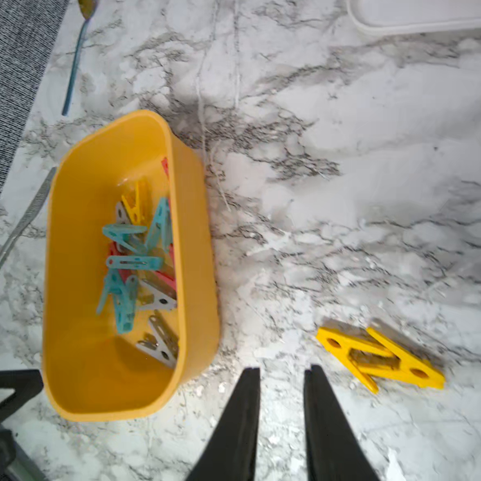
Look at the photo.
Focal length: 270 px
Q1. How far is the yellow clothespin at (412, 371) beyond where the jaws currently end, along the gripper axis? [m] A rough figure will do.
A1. Roughly 0.07 metres.

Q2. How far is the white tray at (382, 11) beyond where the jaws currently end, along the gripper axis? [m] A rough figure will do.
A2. Roughly 0.24 metres.

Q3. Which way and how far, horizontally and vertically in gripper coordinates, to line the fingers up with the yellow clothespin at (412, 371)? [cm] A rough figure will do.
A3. 9 centimetres to the right / 8 centimetres down.

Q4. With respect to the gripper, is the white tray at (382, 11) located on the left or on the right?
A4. Right.

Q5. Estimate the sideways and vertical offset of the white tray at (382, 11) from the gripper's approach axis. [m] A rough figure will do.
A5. 0.09 metres to the right / 0.14 metres up.

